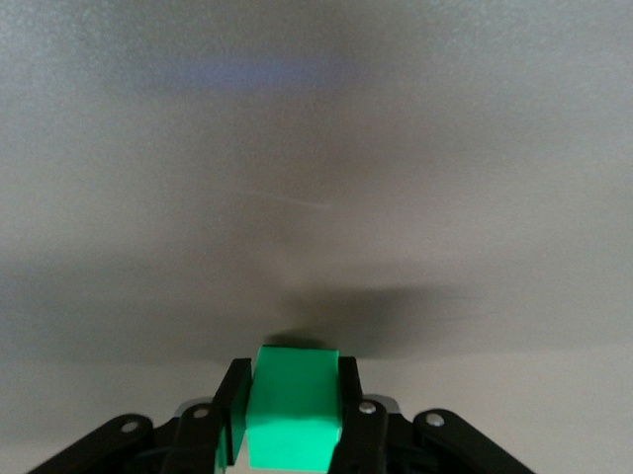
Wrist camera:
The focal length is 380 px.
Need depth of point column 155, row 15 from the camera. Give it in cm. 10.4
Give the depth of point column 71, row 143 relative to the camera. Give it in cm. 12.5
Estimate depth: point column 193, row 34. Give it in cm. 10.6
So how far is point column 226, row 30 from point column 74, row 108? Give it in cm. 5.6
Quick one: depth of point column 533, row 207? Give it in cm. 12.9
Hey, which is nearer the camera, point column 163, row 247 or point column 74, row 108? point column 74, row 108
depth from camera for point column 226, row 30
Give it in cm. 10.5
